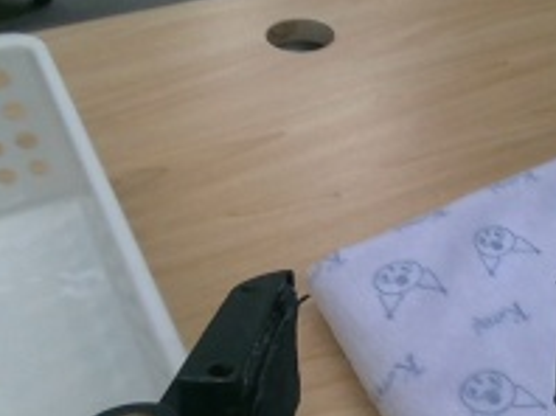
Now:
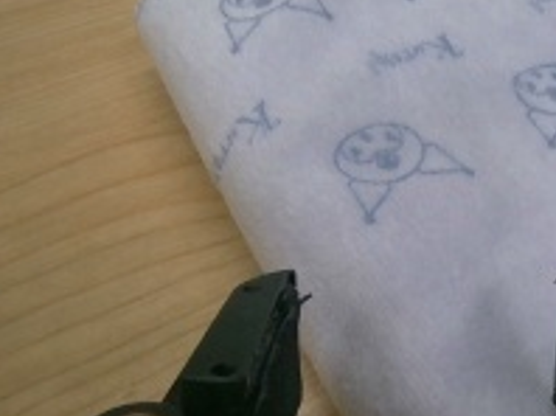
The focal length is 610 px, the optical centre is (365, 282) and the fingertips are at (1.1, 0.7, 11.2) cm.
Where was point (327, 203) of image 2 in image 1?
out of view
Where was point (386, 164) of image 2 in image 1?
[492, 400]
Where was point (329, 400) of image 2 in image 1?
out of view
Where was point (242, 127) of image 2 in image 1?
[399, 371]
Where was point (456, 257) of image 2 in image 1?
out of view
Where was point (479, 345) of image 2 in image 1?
out of view
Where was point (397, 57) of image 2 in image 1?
[490, 321]
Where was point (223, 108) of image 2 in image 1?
[384, 356]
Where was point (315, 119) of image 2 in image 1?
[446, 367]
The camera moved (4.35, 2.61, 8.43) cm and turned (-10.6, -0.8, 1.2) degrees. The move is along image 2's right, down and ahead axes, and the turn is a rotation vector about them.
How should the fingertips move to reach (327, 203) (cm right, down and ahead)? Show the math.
In image 1: out of view, so can't triangulate
Depth by eye ≈ 12.7 cm
Right of the camera = (x - centre x) * depth / focal length = (327 - 365) * 12.7 / 610 = -0.8 cm
Down from the camera = (y - centre y) * depth / focal length = (203 - 282) * 12.7 / 610 = -1.6 cm
From the fingertips = (right, down, depth) - fingertips = (-0.8, -1.6, 12.7) - (1.1, 0.7, 11.2) = (-1.9, -2.3, 1.5) cm
Is that point where the fingertips would close? no
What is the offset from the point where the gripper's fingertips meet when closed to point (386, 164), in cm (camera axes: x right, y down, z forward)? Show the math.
In image 1: (492, 400)
Lens distortion: small
Corrected for the turn = (492, 400) rotated by (10.6, 0.8, -1.2) degrees = (500, 283)
Disparity in y = 283 - 164 = 119 px
Pixels from centre = 283 - 282 = 1 px
Depth = (focal length * move down - pixels from centre * move ahead) / disparity = (610 * 2.61 - 1 * 8.43) / 119 = (1592.1 - 8.43) / 119 = 1583.67 / 119 = 13.3 cm
Right of the camera = (x - centre x) * depth / focal length = (386 - 365) * 13.3 / 610 = 0.5 cm
Down from the camera = (y - centre y) * depth / focal length = (164 - 282) * 13.3 / 610 = -2.6 cm
From the fingertips = (right, down, depth) - fingertips = (0.5, -2.6, 13.3) - (1.1, 0.7, 11.2) = (-0.6, -3.3, 2.1) cm
Is that point where the fingertips would close? no
